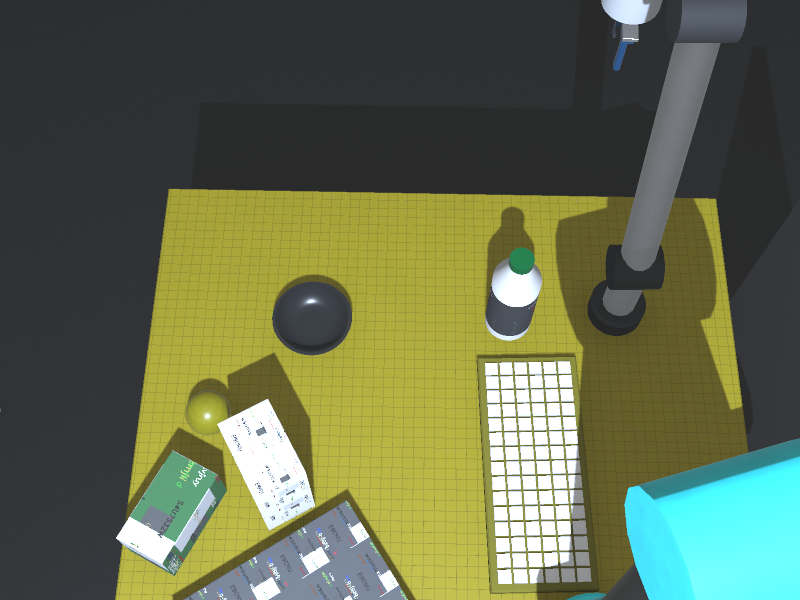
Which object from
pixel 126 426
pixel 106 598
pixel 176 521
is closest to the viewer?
pixel 176 521

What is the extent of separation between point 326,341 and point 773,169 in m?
1.452

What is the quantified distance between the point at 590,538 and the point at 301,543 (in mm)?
350

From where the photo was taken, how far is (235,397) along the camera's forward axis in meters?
1.358

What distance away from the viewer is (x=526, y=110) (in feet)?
8.138

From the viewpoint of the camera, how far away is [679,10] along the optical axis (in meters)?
0.972

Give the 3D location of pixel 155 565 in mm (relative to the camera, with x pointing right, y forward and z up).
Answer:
(-297, 1265, -322)

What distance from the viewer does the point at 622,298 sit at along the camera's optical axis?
1325 millimetres

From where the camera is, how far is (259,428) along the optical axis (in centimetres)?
117.8

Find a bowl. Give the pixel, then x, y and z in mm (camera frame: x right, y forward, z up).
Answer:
(312, 318), at (-118, 1401, -25)

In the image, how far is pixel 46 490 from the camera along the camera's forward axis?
6.840ft

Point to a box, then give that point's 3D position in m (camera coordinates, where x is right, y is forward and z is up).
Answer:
(172, 513), at (-0.266, 1.218, -0.249)

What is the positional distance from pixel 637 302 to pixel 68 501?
126.1 cm

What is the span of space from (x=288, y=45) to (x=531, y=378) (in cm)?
147.7

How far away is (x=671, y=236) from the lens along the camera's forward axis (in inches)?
57.56

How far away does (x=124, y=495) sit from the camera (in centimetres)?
208.1

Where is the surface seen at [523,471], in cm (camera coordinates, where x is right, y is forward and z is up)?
(15.4, 130.0, -21.4)

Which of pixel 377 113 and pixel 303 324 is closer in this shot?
pixel 303 324

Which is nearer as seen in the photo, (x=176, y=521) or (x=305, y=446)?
(x=176, y=521)
